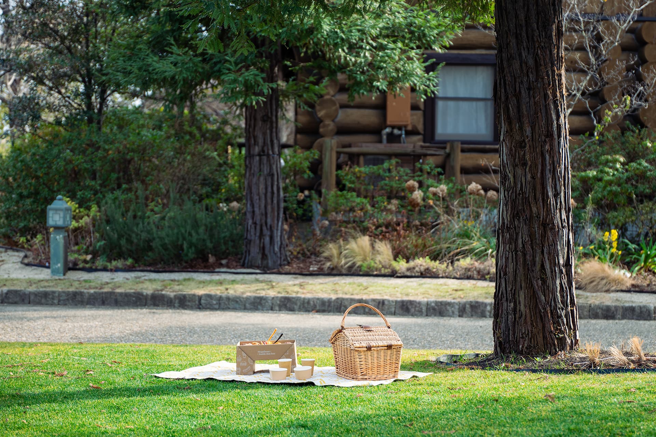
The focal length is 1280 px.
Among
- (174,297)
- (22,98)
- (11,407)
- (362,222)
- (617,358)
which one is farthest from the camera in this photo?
(22,98)

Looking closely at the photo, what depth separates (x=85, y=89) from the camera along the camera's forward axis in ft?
92.2

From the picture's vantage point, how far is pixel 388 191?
981 inches

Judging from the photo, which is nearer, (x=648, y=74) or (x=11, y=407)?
(x=11, y=407)

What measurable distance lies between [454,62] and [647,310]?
13770 millimetres

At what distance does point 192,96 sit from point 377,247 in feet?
14.3

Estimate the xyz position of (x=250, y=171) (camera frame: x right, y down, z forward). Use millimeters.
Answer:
(-1296, -789, 21312)

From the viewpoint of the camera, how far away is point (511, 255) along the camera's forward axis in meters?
9.59

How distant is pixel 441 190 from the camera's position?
22922mm

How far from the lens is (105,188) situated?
25.7 metres

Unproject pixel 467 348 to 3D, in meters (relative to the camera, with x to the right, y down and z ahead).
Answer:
(1.33, 1.25, 12.24)

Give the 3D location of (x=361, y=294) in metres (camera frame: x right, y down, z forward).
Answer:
(0.45, 1.01, 17.00)

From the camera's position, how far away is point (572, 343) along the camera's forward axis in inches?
376

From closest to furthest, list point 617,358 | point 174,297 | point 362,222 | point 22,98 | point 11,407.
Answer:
1. point 11,407
2. point 617,358
3. point 174,297
4. point 362,222
5. point 22,98

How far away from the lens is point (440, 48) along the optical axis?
2587cm

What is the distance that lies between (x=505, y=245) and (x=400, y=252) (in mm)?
11975

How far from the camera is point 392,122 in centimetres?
2733

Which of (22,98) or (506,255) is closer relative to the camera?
(506,255)

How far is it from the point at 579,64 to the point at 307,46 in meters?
7.09

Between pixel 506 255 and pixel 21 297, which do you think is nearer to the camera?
pixel 506 255

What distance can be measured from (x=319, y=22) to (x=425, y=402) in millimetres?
5189

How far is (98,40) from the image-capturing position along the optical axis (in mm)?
28797

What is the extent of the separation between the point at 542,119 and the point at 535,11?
2.66 feet
